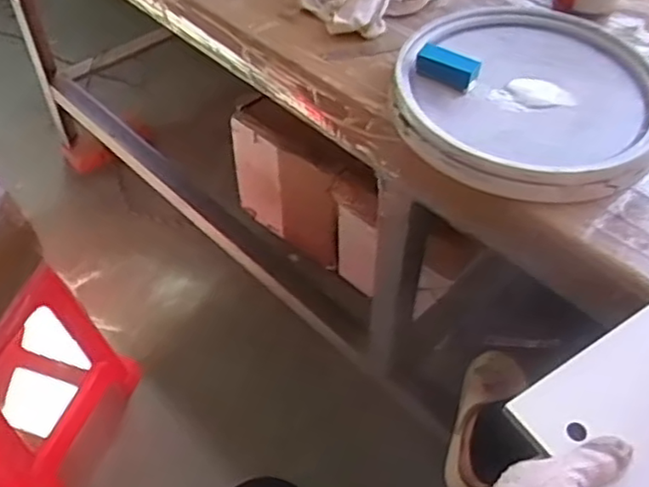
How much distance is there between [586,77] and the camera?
2.543 ft

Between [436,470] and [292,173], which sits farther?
[292,173]

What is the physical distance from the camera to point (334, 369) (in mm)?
1469

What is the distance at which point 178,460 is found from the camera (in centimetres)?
137.9

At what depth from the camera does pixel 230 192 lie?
2.18 meters

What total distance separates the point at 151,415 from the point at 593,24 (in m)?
1.12

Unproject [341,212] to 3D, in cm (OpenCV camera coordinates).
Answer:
(3.7, -6.7, 141.6)

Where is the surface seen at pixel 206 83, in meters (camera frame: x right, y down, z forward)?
(-0.319, -0.433, 1.784)

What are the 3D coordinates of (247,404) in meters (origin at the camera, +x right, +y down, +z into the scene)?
(-0.167, 0.351, 1.442)

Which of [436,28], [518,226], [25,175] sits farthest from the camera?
[25,175]

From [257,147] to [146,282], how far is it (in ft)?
1.65

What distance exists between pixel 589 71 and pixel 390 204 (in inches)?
13.78

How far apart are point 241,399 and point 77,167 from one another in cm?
93.1

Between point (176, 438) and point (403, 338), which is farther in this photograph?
point (176, 438)

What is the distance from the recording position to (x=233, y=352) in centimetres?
146.7

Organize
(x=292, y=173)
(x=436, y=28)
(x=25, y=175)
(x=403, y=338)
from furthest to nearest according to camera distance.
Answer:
(x=25, y=175)
(x=292, y=173)
(x=403, y=338)
(x=436, y=28)

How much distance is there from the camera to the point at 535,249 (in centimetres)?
68.4

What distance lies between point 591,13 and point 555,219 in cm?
38.3

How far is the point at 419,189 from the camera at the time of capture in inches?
30.09

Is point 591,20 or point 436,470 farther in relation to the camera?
point 436,470

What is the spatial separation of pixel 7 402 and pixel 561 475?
53.37 inches

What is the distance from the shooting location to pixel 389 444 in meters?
1.40

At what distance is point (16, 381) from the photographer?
4.920 feet
